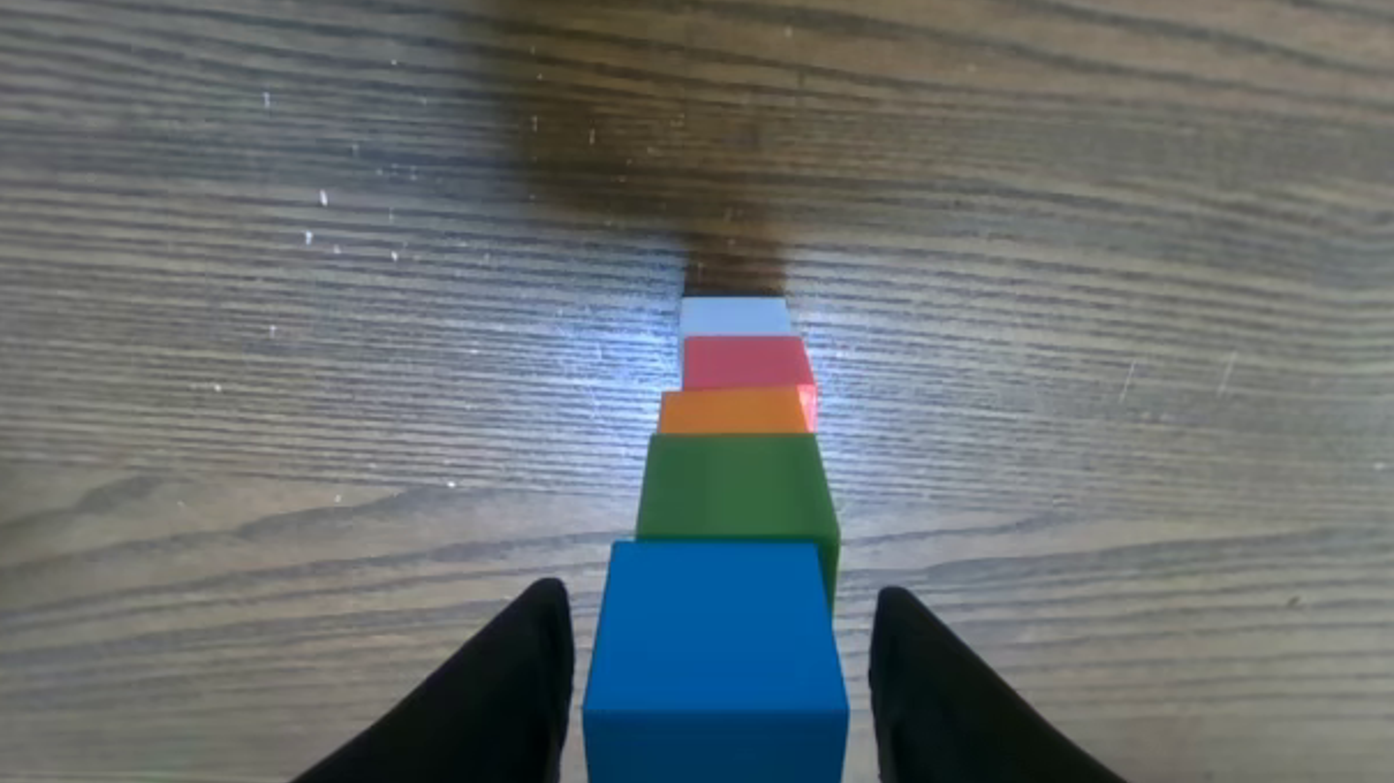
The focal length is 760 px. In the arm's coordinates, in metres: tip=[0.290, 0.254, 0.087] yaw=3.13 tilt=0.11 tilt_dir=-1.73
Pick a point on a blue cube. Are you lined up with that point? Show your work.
Blue cube: at (717, 650)
Going straight down, the gripper lands at: (720, 626)
Gap right in the image ≈ 0.000 m
Gap up in the image ≈ 0.010 m, after correcting for the viewing angle (in raw pixels, the point is below the landing spot)
Image right, in the arm's axes = (cos(yaw), sin(yaw)) = (cos(3.13), sin(3.13)) = (-1.000, 0.012)
Image up, in the arm's axes = (-sin(yaw), cos(yaw)) = (-0.012, -1.000)
Move = gap right × image right + gap up × image up = 0.000 × (-1.000, 0.012) + 0.010 × (-0.012, -1.000) = (0.000, -0.010) m
Target = tip + move = (0.290, 0.254) + (0.000, -0.010) = (0.290, 0.244) m
Distance to move = √(0.000² + (-0.010)²) = 0.010 m
Lined up (within 0.02 m)? 0.010 < 0.02, so yes
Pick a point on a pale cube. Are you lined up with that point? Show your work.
Pale cube: at (738, 318)
Going straight down, the gripper lands at: (720, 626)
Gap right in the image ≈ 0.005 m
Gap up in the image ≈ 0.016 m
Image right, in the arm's axes = (cos(yaw), sin(yaw)) = (cos(3.13), sin(3.13)) = (-1.000, 0.012)
Image up, in the arm's axes = (-sin(yaw), cos(yaw)) = (-0.012, -1.000)
Move = gap right × image right + gap up × image up = 0.005 × (-1.000, 0.012) + 0.016 × (-0.012, -1.000) = (-0.005, -0.016) m
Target = tip + move = (0.290, 0.254) + (-0.005, -0.016) = (0.285, 0.238) m
Distance to move = √((-0.005)² + (-0.016)²) = 0.017 m
Lined up (within 0.02 m)? 0.017 < 0.02, so yes
